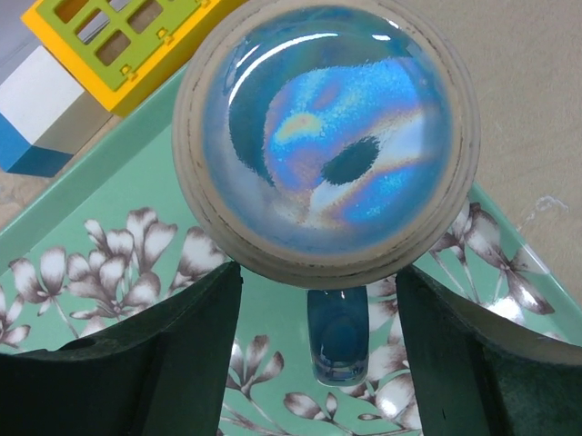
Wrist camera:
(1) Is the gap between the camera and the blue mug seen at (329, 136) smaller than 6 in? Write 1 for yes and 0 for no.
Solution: 1
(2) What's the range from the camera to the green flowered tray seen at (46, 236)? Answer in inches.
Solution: 9.1 in
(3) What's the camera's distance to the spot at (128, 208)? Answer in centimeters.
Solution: 22.6 cm
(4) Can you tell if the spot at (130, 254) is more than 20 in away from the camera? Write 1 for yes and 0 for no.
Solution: 0
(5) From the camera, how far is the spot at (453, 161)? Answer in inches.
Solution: 3.9 in
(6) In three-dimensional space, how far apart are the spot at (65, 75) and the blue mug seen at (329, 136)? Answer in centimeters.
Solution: 16.6 cm
